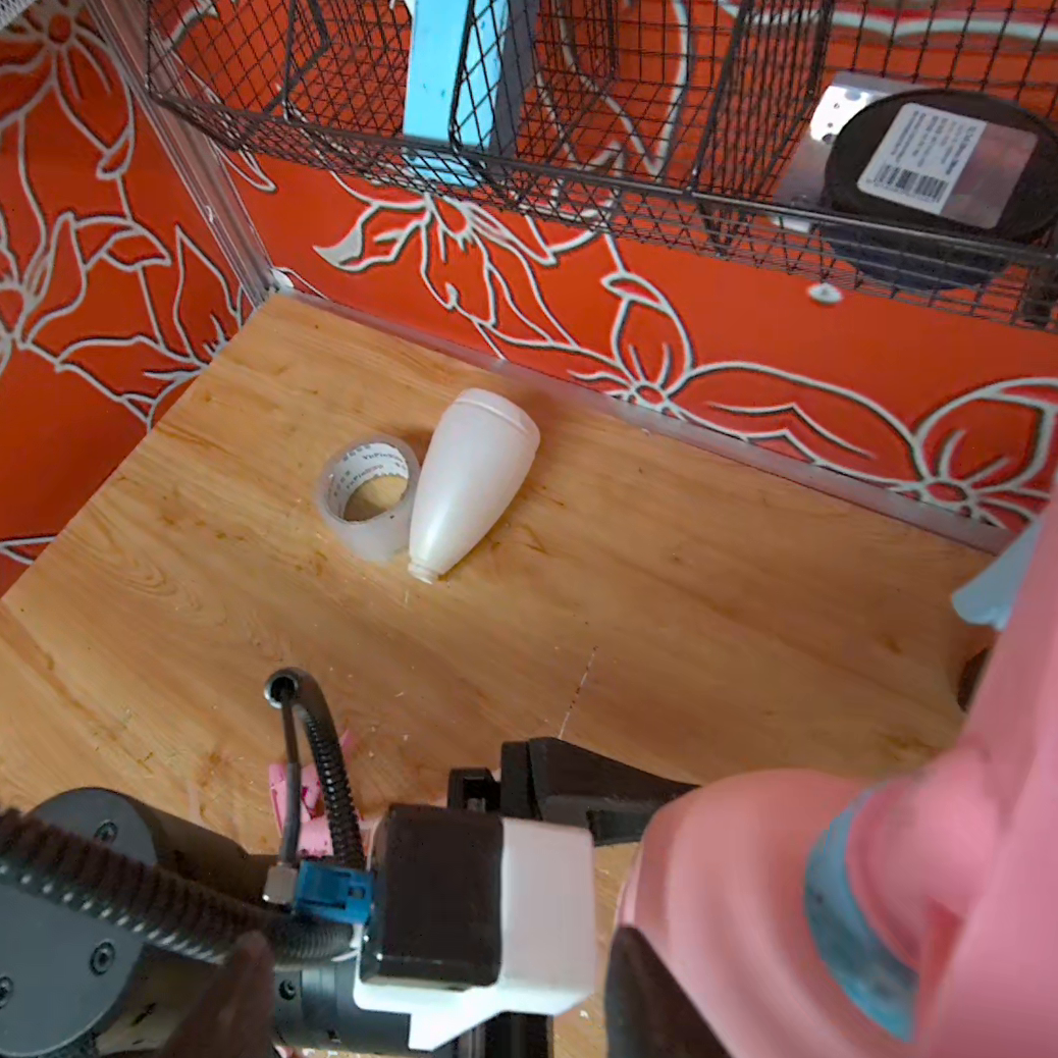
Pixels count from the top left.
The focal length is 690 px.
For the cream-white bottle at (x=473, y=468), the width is three inches.
